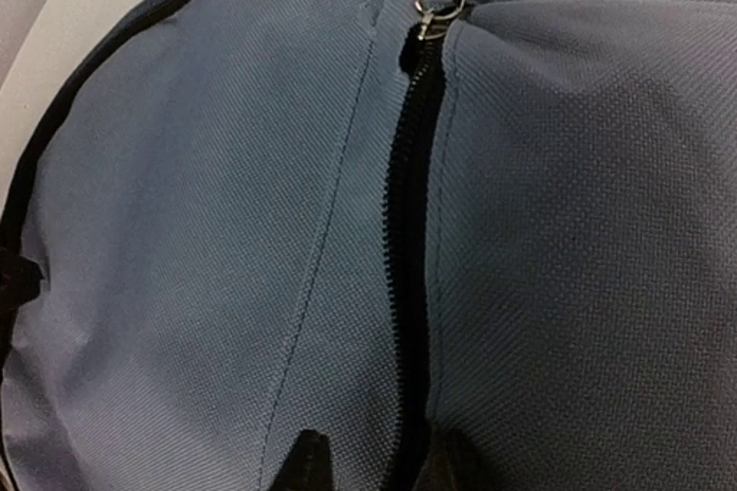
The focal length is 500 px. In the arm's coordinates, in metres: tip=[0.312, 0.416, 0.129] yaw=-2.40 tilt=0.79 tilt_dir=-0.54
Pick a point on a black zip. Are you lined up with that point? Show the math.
Black zip: at (408, 228)
Where the gripper would land, going straight down: (416, 438)
Gap right in the picture ~ -0.001 m
Gap up in the picture ~ 0.050 m
Picture right, in the arm's axes = (cos(yaw), sin(yaw)) = (cos(-2.40), sin(-2.40)) = (-0.737, -0.675)
Picture up, in the arm's axes = (-sin(yaw), cos(yaw)) = (0.675, -0.737)
Move = gap right * picture right + gap up * picture up = -0.001 * (-0.737, -0.675) + 0.050 * (0.675, -0.737) = (0.034, -0.036) m
New position = tip + move = (0.312, 0.416) + (0.034, -0.036) = (0.346, 0.380) m
Distance to move = sqrt(0.034**2 + (-0.036)**2) = 0.050 m
Lined up (within 0.02 m)? 0.050 >= 0.02, so no
